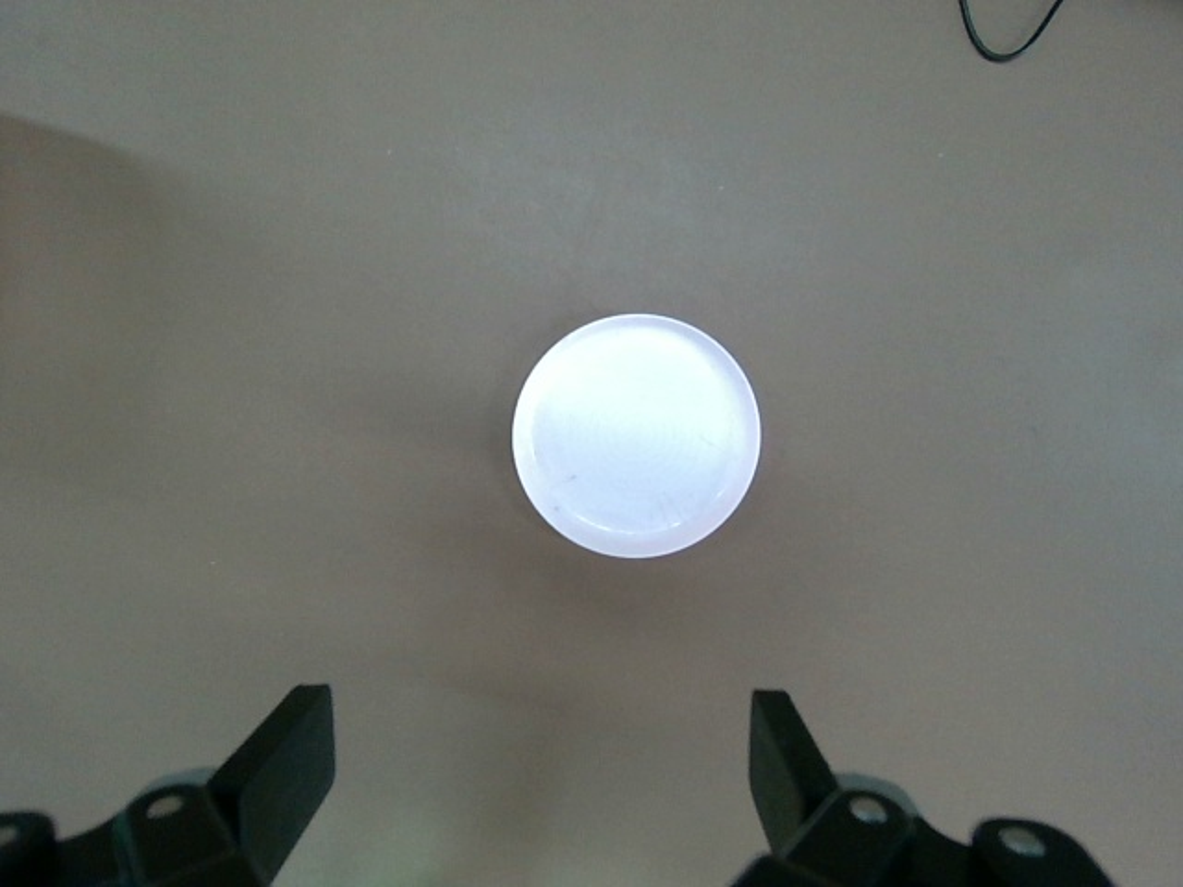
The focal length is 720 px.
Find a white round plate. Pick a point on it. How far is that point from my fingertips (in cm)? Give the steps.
Where the fingertips would meet: pixel (548, 706), depth ≈ 16.4 cm
White round plate: pixel (638, 416), depth ≈ 54.4 cm
Forward = object depth - fingertip depth = 54.4 - 16.4 = 38.0 cm
Right of the fingertips ≈ 4.3 cm
Down from the fingertips ≈ -8.2 cm
Distance = sqrt(forward^2 + right^2 + down^2) = sqrt(38.0^2 + 4.3^2 + (-8.2)^2) = 39.1 cm
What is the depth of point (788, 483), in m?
0.557
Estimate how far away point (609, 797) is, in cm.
60.9
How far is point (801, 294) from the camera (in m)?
0.530
